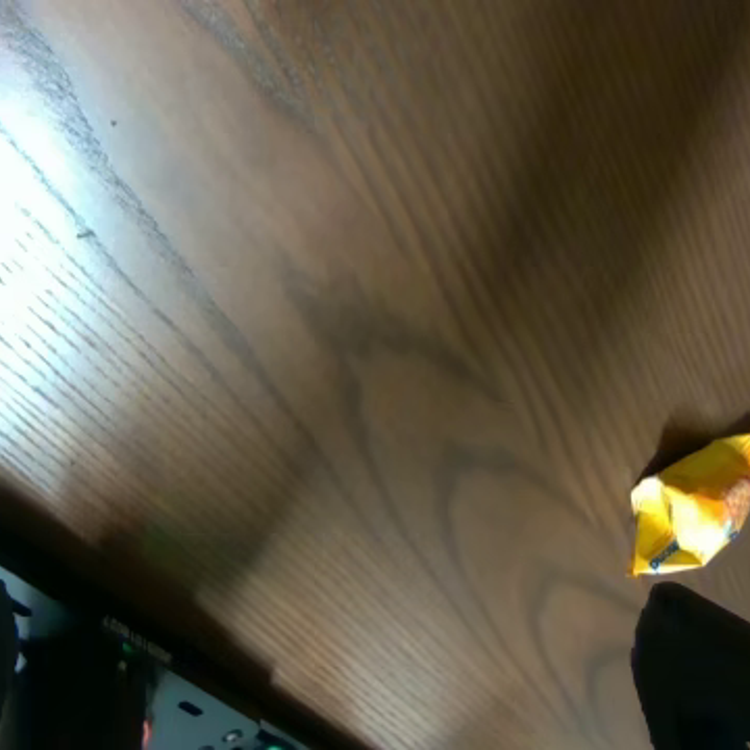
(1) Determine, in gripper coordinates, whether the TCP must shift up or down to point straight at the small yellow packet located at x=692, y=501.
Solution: Down
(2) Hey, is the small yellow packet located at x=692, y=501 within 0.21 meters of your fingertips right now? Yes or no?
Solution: No
